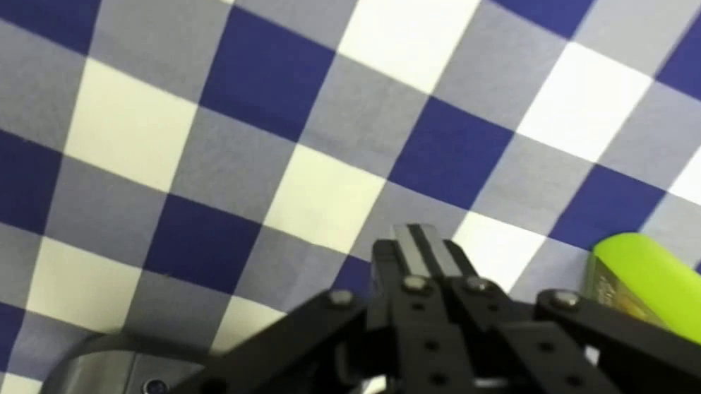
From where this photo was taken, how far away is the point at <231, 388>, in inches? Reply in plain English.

The point at <231, 388> is at a depth of 3.5 inches.

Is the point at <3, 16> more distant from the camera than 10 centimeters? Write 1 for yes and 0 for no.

1

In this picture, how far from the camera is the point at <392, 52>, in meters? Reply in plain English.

From the lens, the point at <392, 52> is about 0.208 meters away.

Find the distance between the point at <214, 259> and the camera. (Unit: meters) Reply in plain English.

The camera is separated from the point at <214, 259> by 0.236 meters.

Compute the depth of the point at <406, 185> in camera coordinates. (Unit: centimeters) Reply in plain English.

In camera coordinates, the point at <406, 185> has a depth of 23.5 centimeters.

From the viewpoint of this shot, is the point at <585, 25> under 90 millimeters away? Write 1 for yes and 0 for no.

0

